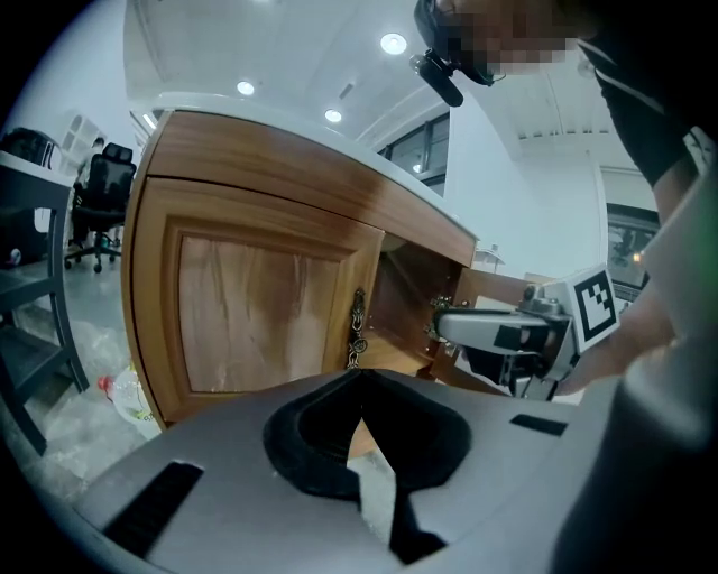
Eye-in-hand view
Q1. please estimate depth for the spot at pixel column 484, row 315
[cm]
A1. 13.9 centimetres.

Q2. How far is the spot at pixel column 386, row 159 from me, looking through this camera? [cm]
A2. Its depth is about 19.6 centimetres.

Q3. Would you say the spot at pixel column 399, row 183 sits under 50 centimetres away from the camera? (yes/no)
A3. yes

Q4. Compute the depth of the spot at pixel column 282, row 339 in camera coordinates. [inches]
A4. 7.1 inches, roughly.

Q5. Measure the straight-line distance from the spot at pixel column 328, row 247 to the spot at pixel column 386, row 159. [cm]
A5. ~14.6 centimetres

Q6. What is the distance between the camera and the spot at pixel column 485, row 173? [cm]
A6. Close to 204.9 centimetres.

